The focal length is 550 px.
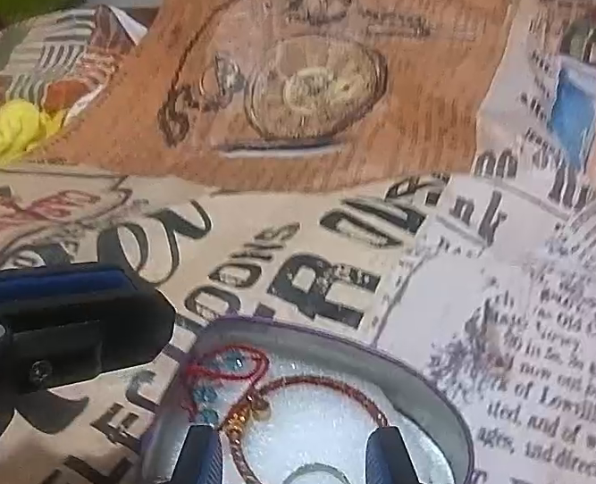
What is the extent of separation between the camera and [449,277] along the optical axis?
23.2cm

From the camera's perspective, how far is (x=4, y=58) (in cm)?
94.9

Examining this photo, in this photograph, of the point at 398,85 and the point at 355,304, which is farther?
the point at 398,85

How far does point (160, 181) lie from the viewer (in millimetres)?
444

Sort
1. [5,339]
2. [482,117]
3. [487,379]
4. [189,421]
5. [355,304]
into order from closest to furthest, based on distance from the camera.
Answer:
1. [5,339]
2. [189,421]
3. [487,379]
4. [355,304]
5. [482,117]

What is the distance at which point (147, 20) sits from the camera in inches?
34.73

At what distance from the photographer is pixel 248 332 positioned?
0.19 metres

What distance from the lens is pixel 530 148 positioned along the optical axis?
374mm

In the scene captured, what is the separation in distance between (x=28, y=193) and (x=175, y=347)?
0.26 meters

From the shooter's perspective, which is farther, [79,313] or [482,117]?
[482,117]

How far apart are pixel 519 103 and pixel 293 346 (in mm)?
336

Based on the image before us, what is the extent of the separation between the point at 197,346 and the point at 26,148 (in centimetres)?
47.1

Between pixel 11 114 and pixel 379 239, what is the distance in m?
0.51

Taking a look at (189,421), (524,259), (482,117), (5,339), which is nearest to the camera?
(5,339)

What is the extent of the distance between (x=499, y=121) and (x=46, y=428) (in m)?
0.37

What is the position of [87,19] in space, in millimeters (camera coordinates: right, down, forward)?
(-389, -430, 933)

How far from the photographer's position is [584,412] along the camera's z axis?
0.598ft

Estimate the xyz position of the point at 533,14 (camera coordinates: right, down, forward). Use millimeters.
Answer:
(287, -287, 600)

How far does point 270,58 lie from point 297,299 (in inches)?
13.51

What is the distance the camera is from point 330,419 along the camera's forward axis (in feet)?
0.54

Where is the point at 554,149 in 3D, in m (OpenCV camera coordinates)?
(0.206, -0.079, 0.410)

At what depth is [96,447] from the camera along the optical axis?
0.18m

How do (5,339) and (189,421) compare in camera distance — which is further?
(189,421)
